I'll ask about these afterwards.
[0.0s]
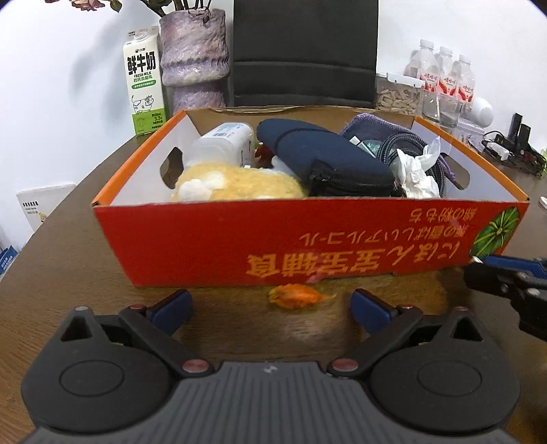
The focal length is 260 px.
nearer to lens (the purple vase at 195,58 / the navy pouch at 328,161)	navy pouch
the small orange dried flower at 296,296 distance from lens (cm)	15
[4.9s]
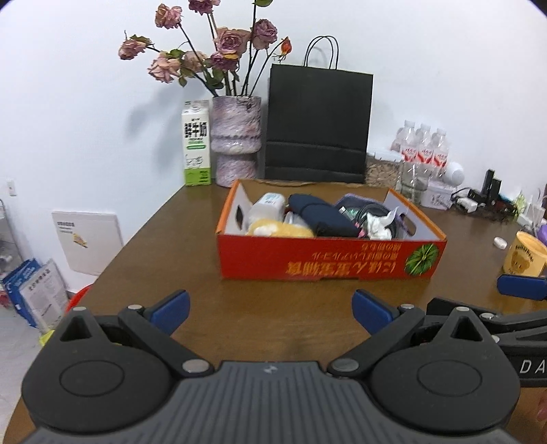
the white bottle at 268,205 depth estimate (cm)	40
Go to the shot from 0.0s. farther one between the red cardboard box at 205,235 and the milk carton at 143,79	milk carton
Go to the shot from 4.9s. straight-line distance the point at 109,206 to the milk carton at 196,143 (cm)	50
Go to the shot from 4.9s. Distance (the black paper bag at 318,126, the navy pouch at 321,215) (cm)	33
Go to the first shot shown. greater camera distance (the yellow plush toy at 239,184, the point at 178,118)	point at 178,118
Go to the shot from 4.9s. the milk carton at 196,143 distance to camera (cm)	63
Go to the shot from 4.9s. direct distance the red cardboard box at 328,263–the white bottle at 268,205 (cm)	14
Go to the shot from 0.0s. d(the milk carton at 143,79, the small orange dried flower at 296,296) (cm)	50
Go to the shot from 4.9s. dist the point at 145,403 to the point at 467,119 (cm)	98
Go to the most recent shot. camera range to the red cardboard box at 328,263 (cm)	32
